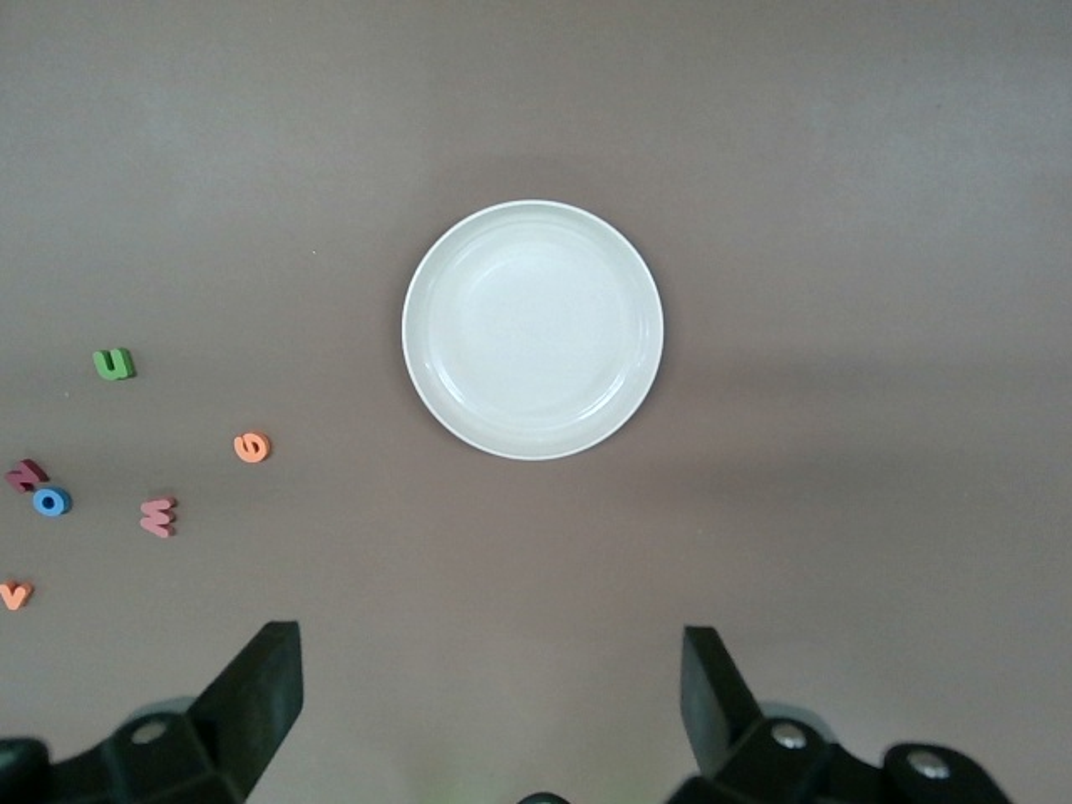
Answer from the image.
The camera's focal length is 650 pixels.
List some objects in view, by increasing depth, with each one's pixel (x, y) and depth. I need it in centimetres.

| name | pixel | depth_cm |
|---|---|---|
| white plate | [533, 330] | 51.2 |
| orange letter | [250, 446] | 53.7 |
| blue letter o | [47, 501] | 54.9 |
| orange letter | [14, 595] | 56.8 |

